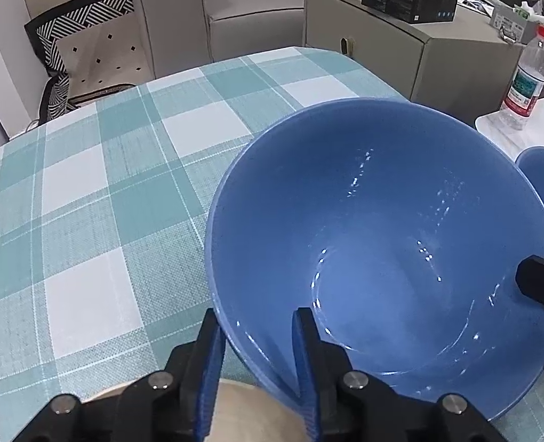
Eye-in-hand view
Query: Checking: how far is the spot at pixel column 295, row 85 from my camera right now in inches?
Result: approx. 15.2in
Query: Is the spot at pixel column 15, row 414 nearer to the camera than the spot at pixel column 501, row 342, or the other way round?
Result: the spot at pixel column 501, row 342
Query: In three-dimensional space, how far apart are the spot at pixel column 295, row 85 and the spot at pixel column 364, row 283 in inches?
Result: approx. 11.4in
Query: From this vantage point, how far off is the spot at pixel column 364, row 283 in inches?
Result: approx. 7.4in
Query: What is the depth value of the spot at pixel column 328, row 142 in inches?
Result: approx. 6.9in
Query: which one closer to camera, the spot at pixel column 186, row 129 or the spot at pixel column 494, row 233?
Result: the spot at pixel column 494, row 233
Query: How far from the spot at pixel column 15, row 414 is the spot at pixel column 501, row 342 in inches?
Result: approx. 12.4in
